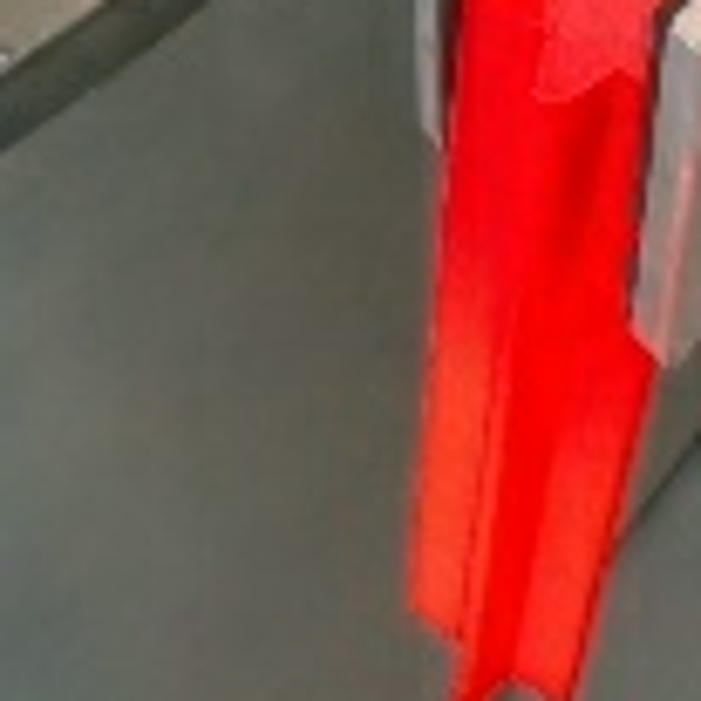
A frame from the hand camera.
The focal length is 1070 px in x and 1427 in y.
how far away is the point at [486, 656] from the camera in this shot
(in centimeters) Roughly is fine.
It's 19 centimeters away.

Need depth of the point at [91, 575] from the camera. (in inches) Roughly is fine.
Around 13 inches.

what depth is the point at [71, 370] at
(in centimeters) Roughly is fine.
I'd say 33 centimeters.

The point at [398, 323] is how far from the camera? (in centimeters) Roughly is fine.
About 38 centimeters.

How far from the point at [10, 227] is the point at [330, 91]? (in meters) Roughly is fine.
Roughly 0.11 meters.

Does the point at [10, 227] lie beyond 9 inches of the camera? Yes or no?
yes

